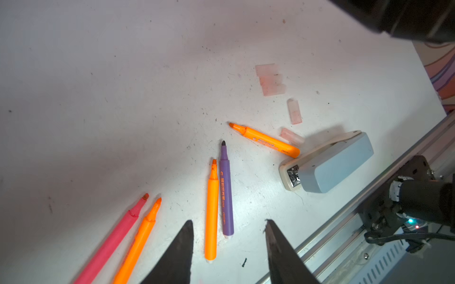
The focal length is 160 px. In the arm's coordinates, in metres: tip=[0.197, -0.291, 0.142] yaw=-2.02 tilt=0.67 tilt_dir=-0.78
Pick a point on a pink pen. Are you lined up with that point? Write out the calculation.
Pink pen: at (89, 273)
Going straight down, the gripper lands at: (203, 194)
Error right in the picture ≈ -0.122 m
Error up in the picture ≈ -0.070 m
Picture right, in the arm's axes = (cos(yaw), sin(yaw)) = (cos(-2.02), sin(-2.02)) = (-0.434, -0.901)
Picture up, in the arm's axes = (-sin(yaw), cos(yaw)) = (0.901, -0.434)
Move = error right × picture right + error up × picture up = -0.122 × (-0.434, -0.901) + (-0.070) × (0.901, -0.434) = (-0.010, 0.140) m
Goal = tip + move = (0.197, -0.291) + (-0.010, 0.140) = (0.187, -0.151) m
Length of the move = √((-0.010)² + 0.140²) = 0.140 m
Lined up (within 0.02 m)? 0.140 ≥ 0.02, so no
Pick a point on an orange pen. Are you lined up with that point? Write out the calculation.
Orange pen: at (250, 133)
Going straight down, the gripper lands at: (203, 194)
Error right in the picture ≈ 0.066 m
Error up in the picture ≈ 0.082 m
Picture right, in the arm's axes = (cos(yaw), sin(yaw)) = (cos(-2.02), sin(-2.02)) = (-0.434, -0.901)
Picture up, in the arm's axes = (-sin(yaw), cos(yaw)) = (0.901, -0.434)
Move = error right × picture right + error up × picture up = 0.066 × (-0.434, -0.901) + 0.082 × (0.901, -0.434) = (0.045, -0.095) m
Goal = tip + move = (0.197, -0.291) + (0.045, -0.095) = (0.242, -0.386) m
Length of the move = √(0.045² + (-0.095)²) = 0.105 m
Lined up (within 0.02 m)? 0.105 ≥ 0.02, so no
